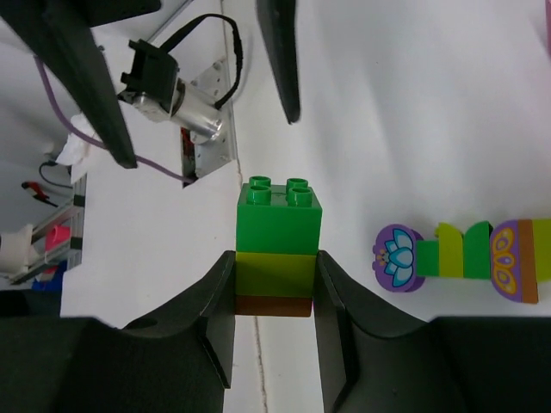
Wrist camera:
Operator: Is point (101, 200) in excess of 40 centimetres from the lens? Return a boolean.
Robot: true
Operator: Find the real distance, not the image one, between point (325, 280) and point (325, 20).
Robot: approx. 46 centimetres
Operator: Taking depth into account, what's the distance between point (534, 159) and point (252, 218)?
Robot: approx. 28 centimetres
